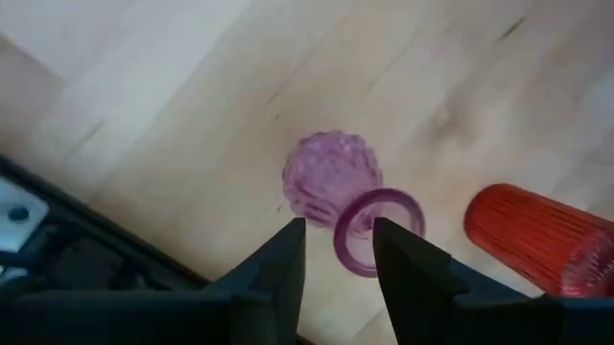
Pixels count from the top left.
> Can you tell how far pixel [591, 171] is from the camera in m?
around 0.29 meters
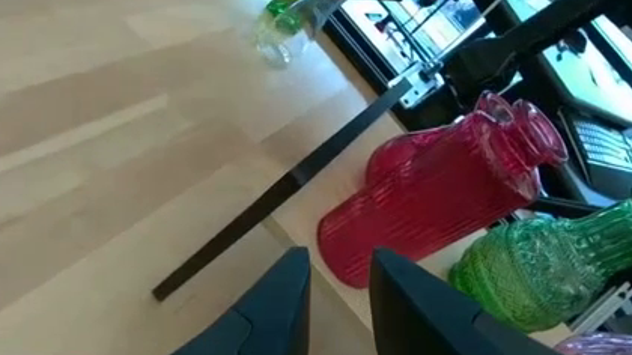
> Can you tell how far pixel [200, 3] is from the camera in m?
around 0.60 meters
